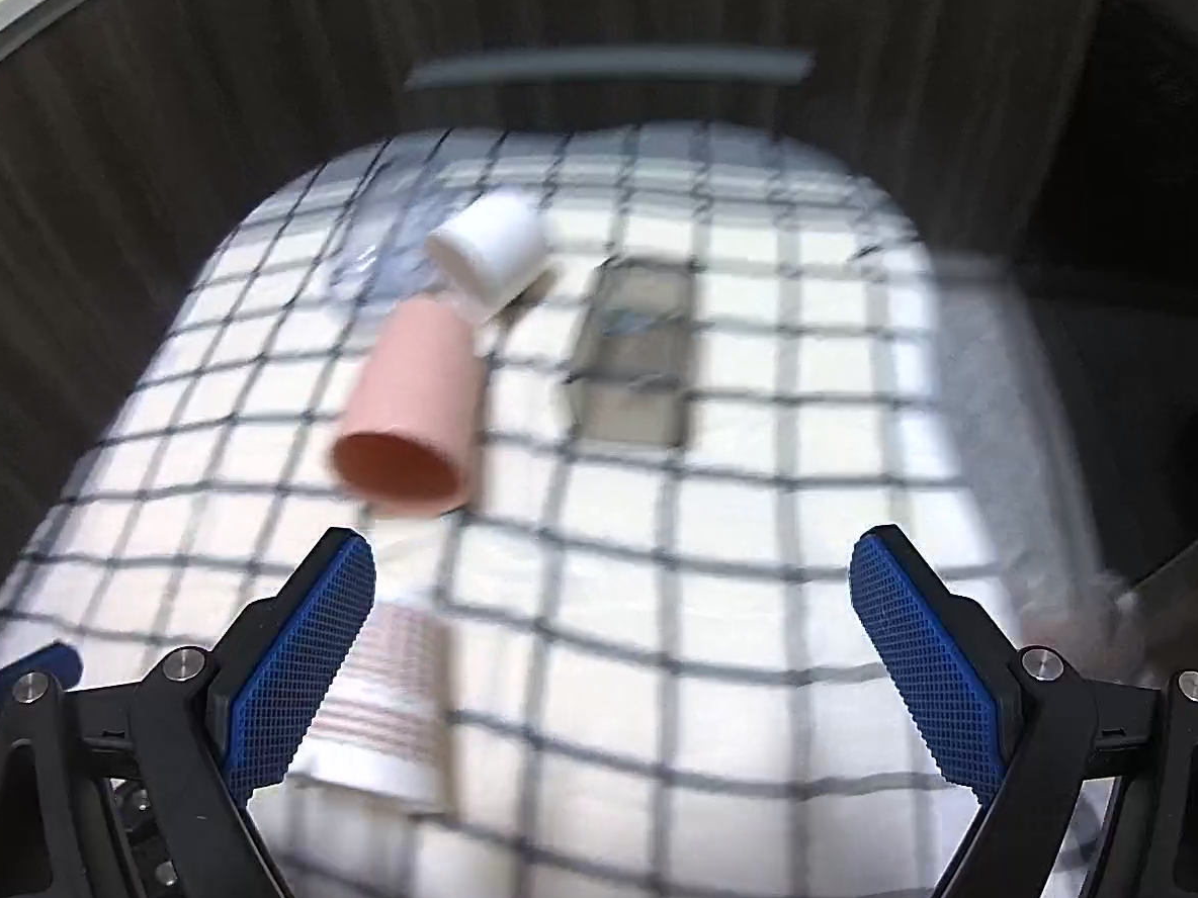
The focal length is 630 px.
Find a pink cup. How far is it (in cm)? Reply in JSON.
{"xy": [413, 407], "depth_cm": 28.3}
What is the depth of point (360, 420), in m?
0.275
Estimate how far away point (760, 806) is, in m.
0.205
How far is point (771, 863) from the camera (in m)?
0.185
